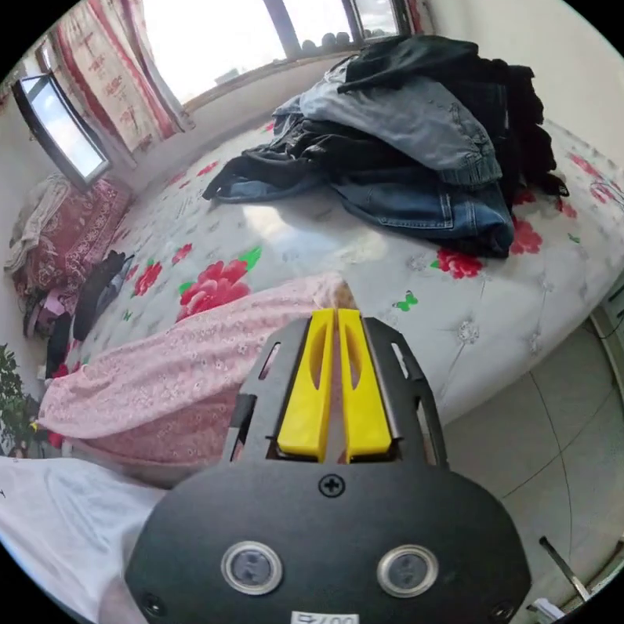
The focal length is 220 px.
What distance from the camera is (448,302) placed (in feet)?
0.90

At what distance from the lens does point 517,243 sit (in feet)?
0.90

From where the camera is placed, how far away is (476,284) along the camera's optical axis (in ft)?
0.89

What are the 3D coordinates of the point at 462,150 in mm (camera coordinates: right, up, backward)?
(243, 269, -253)

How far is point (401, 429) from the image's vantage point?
5.9 centimetres

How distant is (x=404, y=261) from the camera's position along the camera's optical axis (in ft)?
1.07

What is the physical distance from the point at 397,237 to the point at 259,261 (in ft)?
0.86

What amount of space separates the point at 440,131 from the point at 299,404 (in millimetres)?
444

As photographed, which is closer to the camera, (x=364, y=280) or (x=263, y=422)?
(x=263, y=422)

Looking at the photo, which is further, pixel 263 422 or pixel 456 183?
pixel 456 183

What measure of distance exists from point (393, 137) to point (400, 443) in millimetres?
455

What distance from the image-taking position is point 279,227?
0.46 m

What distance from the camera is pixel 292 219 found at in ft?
1.52

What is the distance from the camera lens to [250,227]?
19.67 inches

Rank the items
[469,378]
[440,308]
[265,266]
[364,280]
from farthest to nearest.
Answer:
1. [265,266]
2. [364,280]
3. [440,308]
4. [469,378]

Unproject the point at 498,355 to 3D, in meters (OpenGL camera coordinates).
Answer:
(0.241, -0.055, -0.220)

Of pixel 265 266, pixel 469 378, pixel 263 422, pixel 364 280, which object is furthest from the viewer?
pixel 265 266

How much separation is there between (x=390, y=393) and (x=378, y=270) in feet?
0.95

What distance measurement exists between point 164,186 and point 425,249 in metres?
1.55

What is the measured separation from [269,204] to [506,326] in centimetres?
56.5

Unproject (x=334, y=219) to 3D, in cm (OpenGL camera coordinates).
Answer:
(4.3, 18.6, -42.3)

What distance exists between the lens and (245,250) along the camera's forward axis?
1.508 ft
